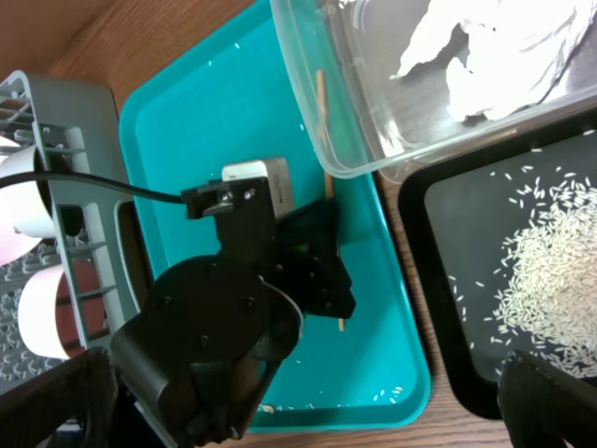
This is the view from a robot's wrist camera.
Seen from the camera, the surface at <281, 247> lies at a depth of 280 mm.
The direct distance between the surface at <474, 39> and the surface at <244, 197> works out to 199 mm.
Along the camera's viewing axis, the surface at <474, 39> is 285 mm out.
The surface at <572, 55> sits 261 mm from the camera.
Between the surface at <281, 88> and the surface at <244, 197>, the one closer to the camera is the surface at <244, 197>.
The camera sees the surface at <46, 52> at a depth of 601 mm.
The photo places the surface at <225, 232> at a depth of 275 mm.
